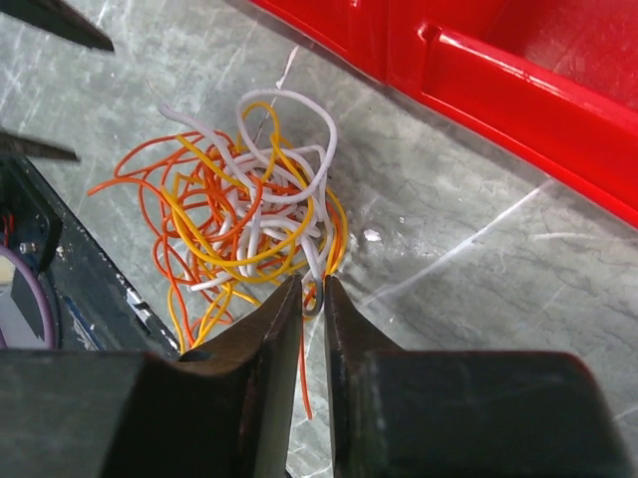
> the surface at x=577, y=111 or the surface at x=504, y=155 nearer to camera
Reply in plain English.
The surface at x=577, y=111 is in front.
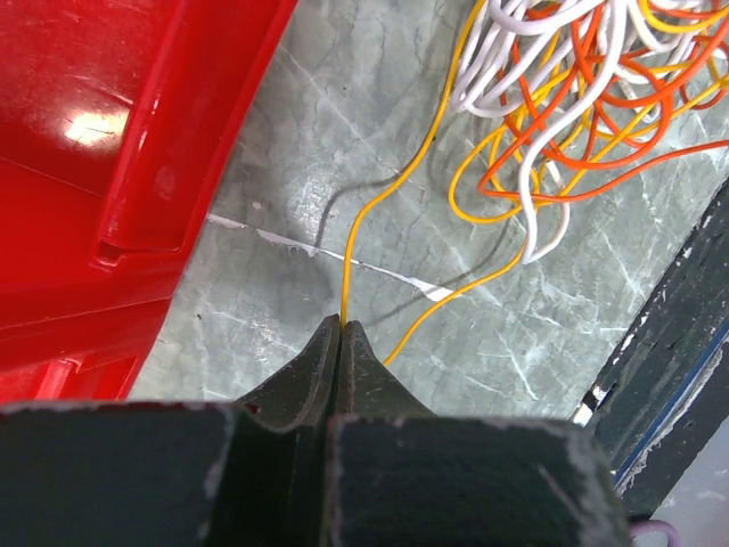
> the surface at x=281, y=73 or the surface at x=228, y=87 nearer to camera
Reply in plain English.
The surface at x=228, y=87 is in front.
